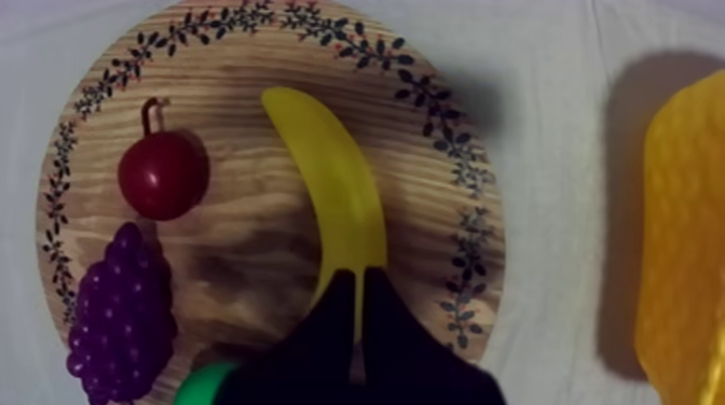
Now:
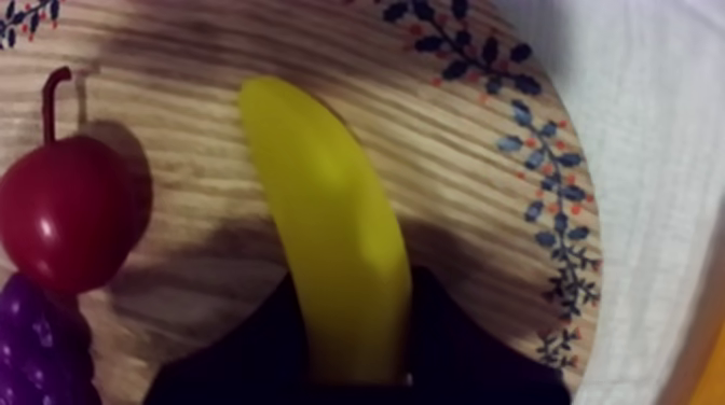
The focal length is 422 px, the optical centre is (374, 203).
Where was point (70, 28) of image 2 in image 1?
[149, 80]
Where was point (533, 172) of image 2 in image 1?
[423, 109]
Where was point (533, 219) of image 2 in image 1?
[430, 137]
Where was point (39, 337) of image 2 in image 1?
[137, 262]
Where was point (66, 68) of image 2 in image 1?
[154, 98]
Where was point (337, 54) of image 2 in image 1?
[300, 69]
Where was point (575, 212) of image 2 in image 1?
[458, 128]
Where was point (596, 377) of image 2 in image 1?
[531, 258]
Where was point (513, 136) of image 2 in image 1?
[405, 91]
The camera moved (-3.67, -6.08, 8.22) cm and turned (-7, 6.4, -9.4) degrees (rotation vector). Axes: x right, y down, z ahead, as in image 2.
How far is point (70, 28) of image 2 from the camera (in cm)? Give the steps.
Same point in image 1: (149, 80)
Lens distortion: too large to triangulate
Depth ≈ 10.6 cm
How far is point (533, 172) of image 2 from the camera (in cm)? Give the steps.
Same point in image 1: (423, 109)
Lens distortion: too large to triangulate
Depth ≈ 12.1 cm
